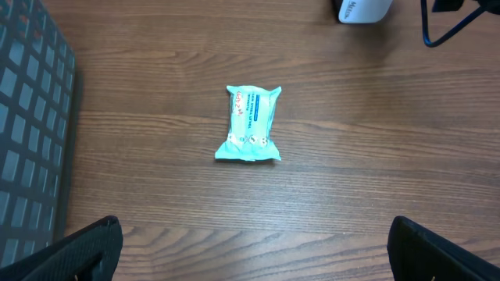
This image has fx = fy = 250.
**Give the along-axis distance from the fingertip plane to the packet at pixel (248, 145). Give it in centimetres. Tell me briefly.**
About 23.2 centimetres, forward only.

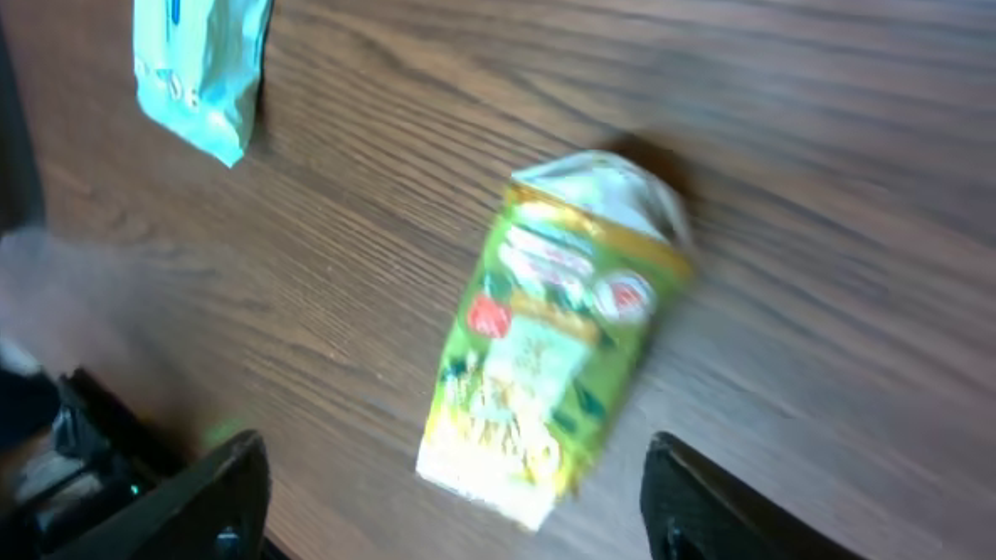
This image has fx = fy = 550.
**Give the along-axis distance from the fingertip plane to the green packet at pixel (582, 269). Give it in centimetres. Tell me briefly.**
About 5.8 centimetres, forward only.

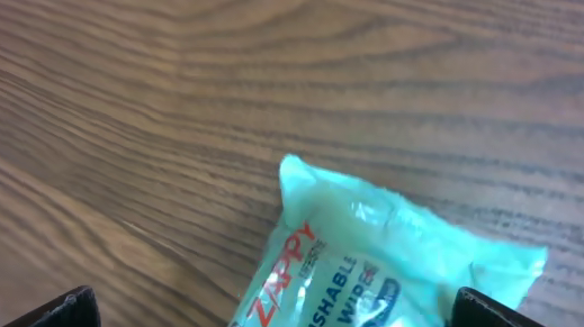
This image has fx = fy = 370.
**Give the along-axis distance from the fingertip plane to the green packet. Give it in centimetres. Tell me briefly.**
About 1.2 centimetres, forward only.

